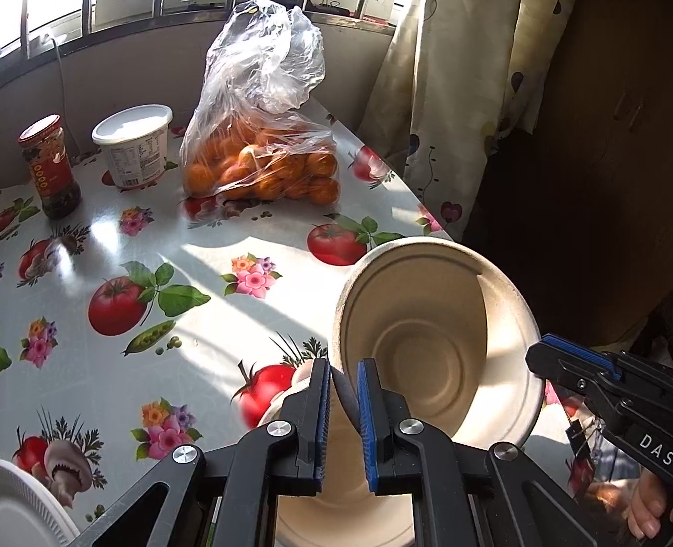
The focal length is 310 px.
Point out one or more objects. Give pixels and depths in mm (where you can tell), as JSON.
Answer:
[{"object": "beige paper bowl", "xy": [433, 354], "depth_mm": 181}, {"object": "white tub", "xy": [135, 147], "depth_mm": 302}, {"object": "red-lidded jar", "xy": [51, 165]}, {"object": "white plate", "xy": [9, 513]}]

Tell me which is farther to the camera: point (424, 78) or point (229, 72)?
point (424, 78)

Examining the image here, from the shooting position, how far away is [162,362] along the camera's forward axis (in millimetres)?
222

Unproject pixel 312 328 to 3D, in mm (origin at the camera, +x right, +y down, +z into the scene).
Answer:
(-22, 50, 274)

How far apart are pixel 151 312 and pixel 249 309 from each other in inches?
3.79

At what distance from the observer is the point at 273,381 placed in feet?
0.773

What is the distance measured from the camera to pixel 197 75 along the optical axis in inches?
17.98

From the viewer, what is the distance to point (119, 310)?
0.240 meters

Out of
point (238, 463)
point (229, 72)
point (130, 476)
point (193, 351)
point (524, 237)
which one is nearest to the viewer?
point (238, 463)

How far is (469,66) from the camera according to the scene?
0.394m

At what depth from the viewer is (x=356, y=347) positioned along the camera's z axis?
0.158 m

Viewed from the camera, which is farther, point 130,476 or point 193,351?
point 193,351

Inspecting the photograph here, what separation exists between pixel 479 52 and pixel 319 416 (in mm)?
562

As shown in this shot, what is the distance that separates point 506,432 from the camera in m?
0.132

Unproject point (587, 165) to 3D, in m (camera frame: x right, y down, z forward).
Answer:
(0.713, -0.321, 0.618)

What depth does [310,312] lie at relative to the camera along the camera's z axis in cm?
28.4

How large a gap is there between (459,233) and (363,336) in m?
0.485

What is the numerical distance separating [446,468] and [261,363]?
0.206m
